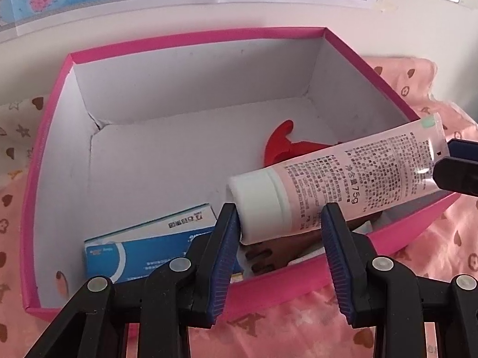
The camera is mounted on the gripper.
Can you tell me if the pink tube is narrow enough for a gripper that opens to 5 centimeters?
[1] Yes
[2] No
[1]
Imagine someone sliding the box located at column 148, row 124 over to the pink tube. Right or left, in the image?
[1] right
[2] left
[1]
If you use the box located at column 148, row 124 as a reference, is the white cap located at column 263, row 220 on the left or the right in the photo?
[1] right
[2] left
[1]
